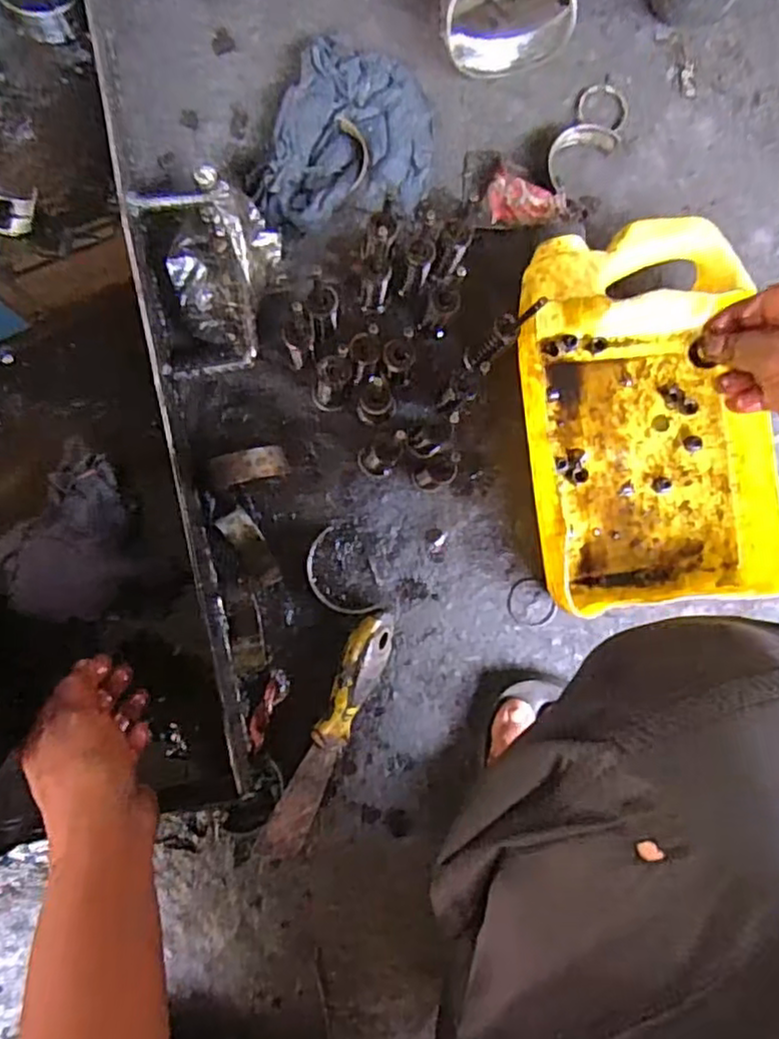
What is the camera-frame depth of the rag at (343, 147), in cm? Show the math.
Edge pixels: (320, 37), (320, 229)
True size across the view: about 15.2 cm
Size in the image = 229 - 37 = 192 px
Focal length: about 670 px
Depth = focal length * true size / size in the image = 670 * 15.2 / 192 = 53.0 cm
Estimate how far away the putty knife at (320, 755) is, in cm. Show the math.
Edge pixels: (385, 613), (272, 861)
True size across the view: about 21.0 cm
Size in the image = sqrt((385 - 272)^2 + (861 - 613)^2) = 273 px
Depth = focal length * true size / size in the image = 670 * 21.0 / 273 = 51.5 cm
